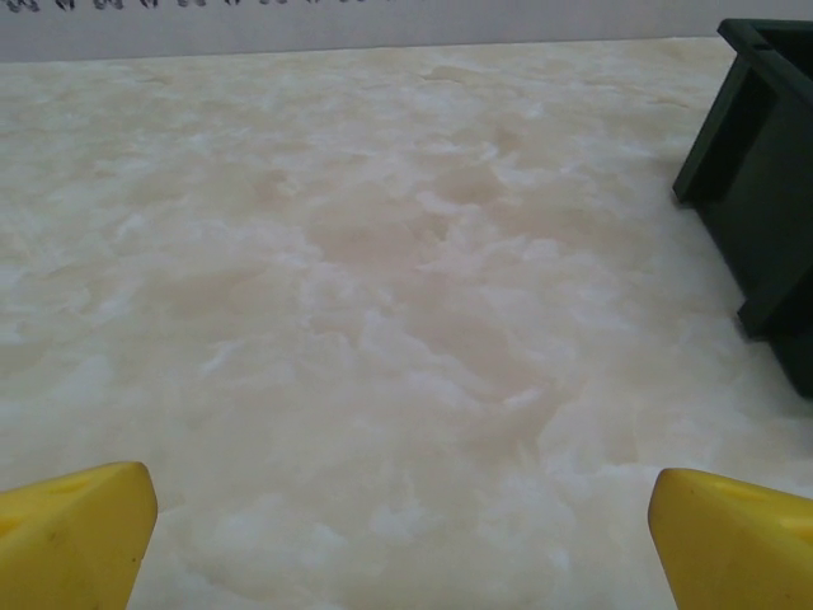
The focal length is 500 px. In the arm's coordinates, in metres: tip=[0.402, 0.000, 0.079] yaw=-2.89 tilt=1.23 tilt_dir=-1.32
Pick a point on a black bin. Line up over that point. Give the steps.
Black bin: pixel (746, 174)
Where the gripper would land: (396, 594)
Offset right in the image ≈ 0.151 m
Offset up in the image ≈ 0.153 m
Image right, in the arm's axes = (cos(yaw), sin(yaw)) = (cos(-2.89), sin(-2.89)) = (-0.969, -0.249)
Image up, in the arm's axes = (-sin(yaw), cos(yaw)) = (0.249, -0.969)
Move = offset right · image right + offset up · image up = 0.151 · (-0.969, -0.249) + 0.153 · (0.249, -0.969) = (-0.108, -0.186) m
New position = tip + move = (0.402, 0.000) + (-0.108, -0.186) = (0.294, -0.186) m
Distance to move = √((-0.108)² + (-0.186)²) = 0.215 m
Lined up before moving (within 0.02 m)? 0.215 ≥ 0.02, so no
